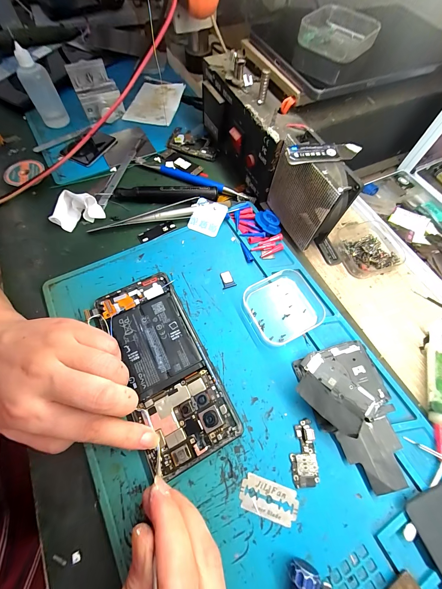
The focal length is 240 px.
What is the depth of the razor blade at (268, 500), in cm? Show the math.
Edge pixels: (240, 488), (297, 512)
Physical size parallel to the image plane ≈ 4.5 cm
Size in pixels = √((297 − 240)² + (512 − 488)²) = 62 px
Distance from the camera = focal length × physical size ÷ size in pixels = 240 × 4.5 ÷ 62 = 17.4 cm
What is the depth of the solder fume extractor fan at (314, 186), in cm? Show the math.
Edge pixels: (304, 142), (304, 250)
Physical size parallel to the image plane ≈ 10.9 cm
Size in pixels = 250 − 142 = 108 px
Distance from the camera = focal length × physical size ÷ size in pixels = 240 × 10.9 ÷ 108 = 24.2 cm
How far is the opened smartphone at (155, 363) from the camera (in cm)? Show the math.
Edge pixels: (120, 289), (205, 457)
Physical size parallel to the image plane ≈ 16.4 cm
Size in pixels = √((205 − 120)² + (457 − 289)²) = 188 px
Distance from the camera = focal length × physical size ÷ size in pixels = 240 × 16.4 ÷ 188 = 20.9 cm
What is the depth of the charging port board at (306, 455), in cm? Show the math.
Edge pixels: (299, 421), (307, 488)
Physical size parallel to the image plane ≈ 5.2 cm
Size in pixels = √((307 − 299)² + (488 − 421)²) = 67 px
Distance from the camera = focal length × physical size ÷ size in pixels = 240 × 5.2 ÷ 67 = 18.6 cm
